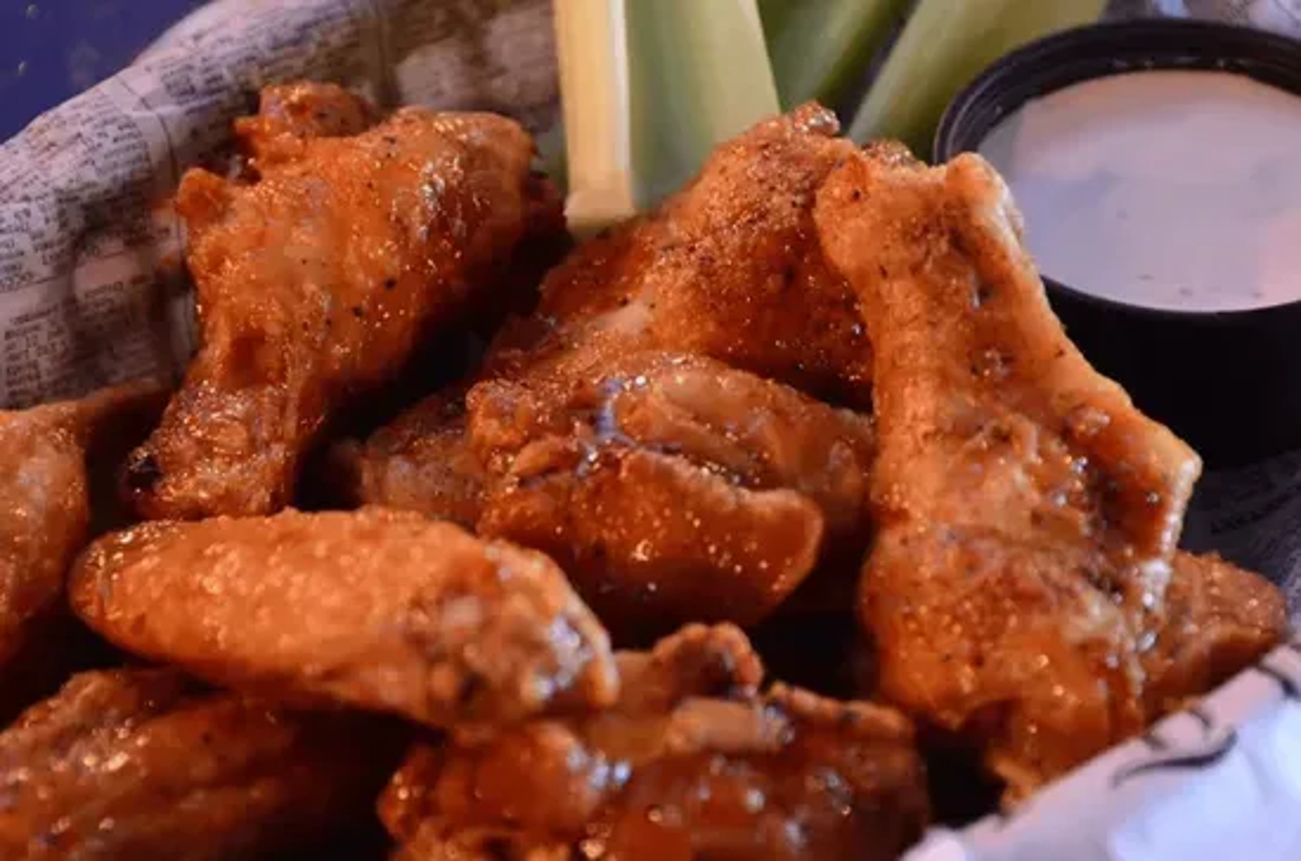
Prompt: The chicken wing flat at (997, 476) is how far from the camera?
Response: ~13.2 inches

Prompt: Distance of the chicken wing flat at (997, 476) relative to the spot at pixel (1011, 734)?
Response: ~1.4 inches

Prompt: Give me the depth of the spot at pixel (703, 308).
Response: ~15.5 inches

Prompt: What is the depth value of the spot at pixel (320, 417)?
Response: ~15.4 inches

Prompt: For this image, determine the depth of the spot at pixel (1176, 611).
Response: ~13.2 inches

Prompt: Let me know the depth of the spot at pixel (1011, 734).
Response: ~12.7 inches

